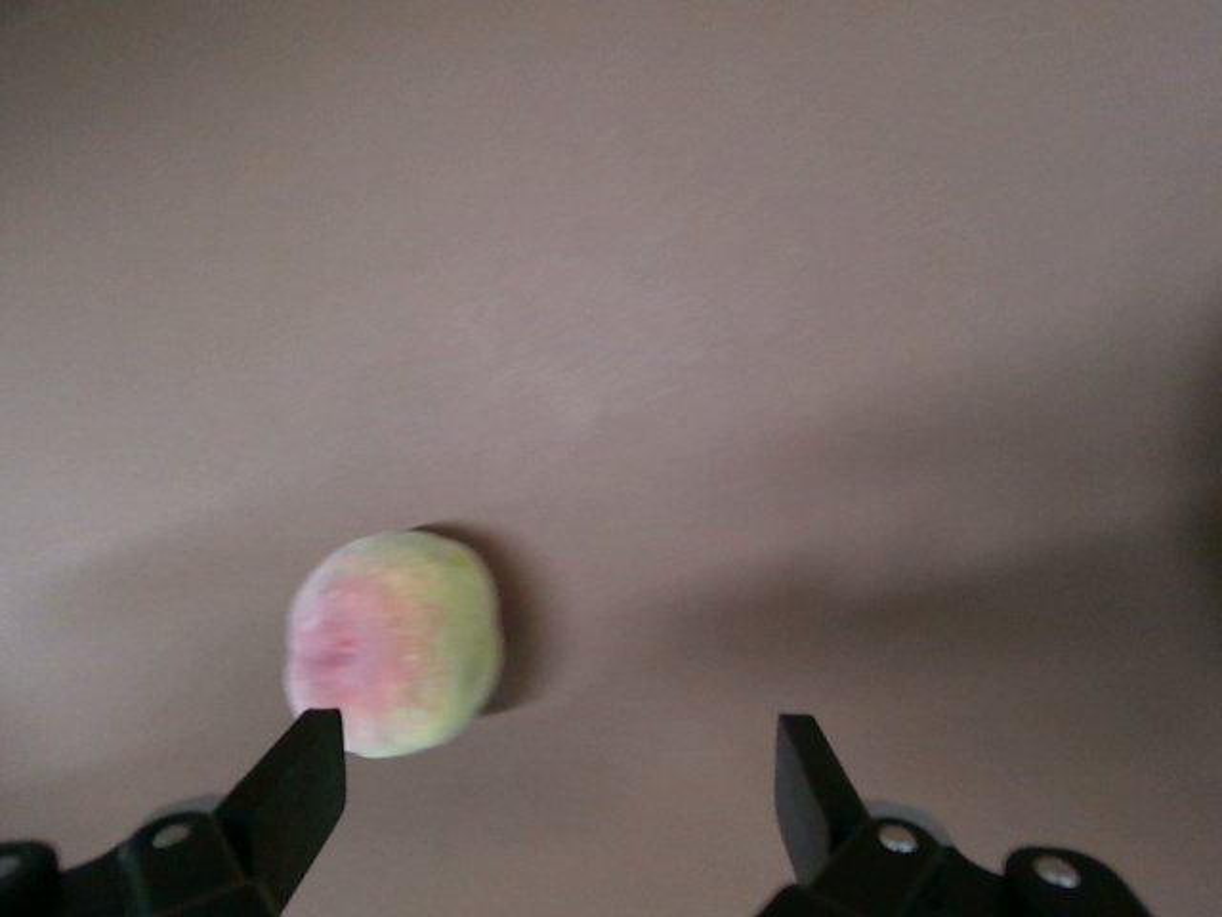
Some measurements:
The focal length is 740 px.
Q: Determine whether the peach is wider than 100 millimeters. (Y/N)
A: N.
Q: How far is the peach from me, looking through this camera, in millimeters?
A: 239 millimeters.
